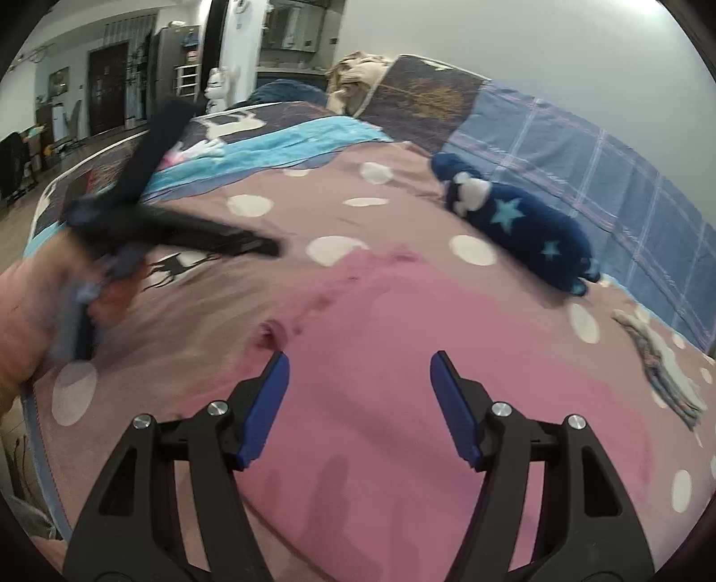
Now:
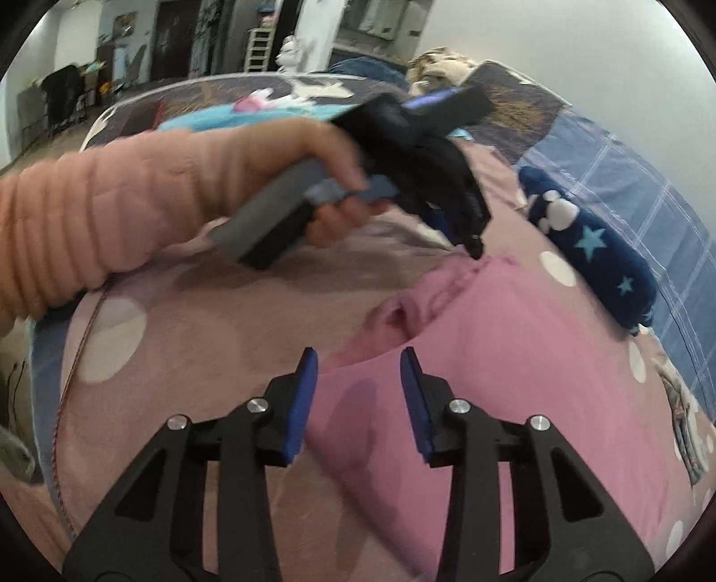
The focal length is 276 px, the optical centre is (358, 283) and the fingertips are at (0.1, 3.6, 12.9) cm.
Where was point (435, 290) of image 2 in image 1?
[303, 308]
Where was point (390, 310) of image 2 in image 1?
[261, 334]
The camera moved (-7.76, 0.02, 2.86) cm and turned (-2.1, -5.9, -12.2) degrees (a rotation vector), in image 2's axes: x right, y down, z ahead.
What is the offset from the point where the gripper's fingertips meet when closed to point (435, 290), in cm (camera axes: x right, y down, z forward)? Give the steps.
Same point in image 1: (303, 308)
Lens distortion: small
Corrected for the turn = (303, 308) rotated by (2.1, 5.9, 12.2) degrees = (329, 289)
Parallax in x = 329 - 435 = -106 px
Pixels from centre = 329 - 358 = -29 px
Depth = (focal length * move right - pixels from centre * move ahead) / parallax = (276 * (-7.76) - (-29) * 2.86) / (-106) = (-2141.76 - (-82.94)) / (-106) = -2058.82 / (-106) = 19.4 cm
Right of the camera ~ 5.6 cm
Down from the camera ~ 0.5 cm
From the fingertips = (right, down, depth) - fingertips = (5.6, 0.5, 19.4) - (0.1, 3.6, 12.9) = (5.5, -3.1, 6.5) cm
Would closing now pinch that exact spot? no
